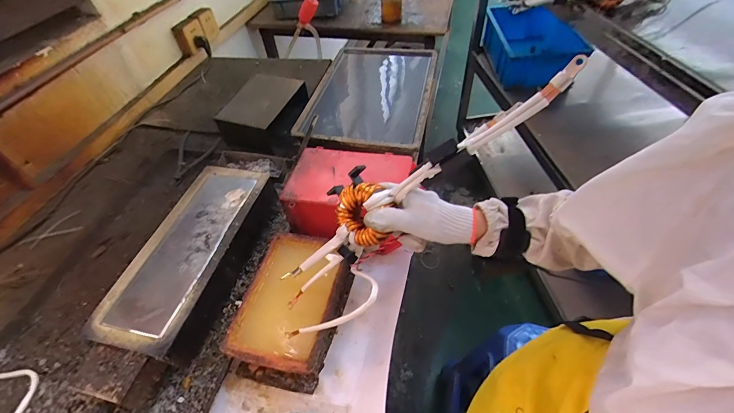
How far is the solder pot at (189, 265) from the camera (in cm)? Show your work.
Edges: (236, 169), (136, 352)
Physical size ≈ 36.3 cm
Size in the image = √((236 − 136)² + (352 − 169)²) = 209 px
Focal length ≈ 330 px
Depth = focal length × physical size / size in the image = 330 × 36.3 / 209 = 57.3 cm
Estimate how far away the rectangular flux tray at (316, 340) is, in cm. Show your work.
Edges: (318, 237), (262, 378)
Physical size ≈ 23.4 cm
Size in the image = √((318 − 262)² + (378 − 237)²) = 152 px
Depth = focal length × physical size / size in the image = 330 × 23.4 / 152 = 50.8 cm
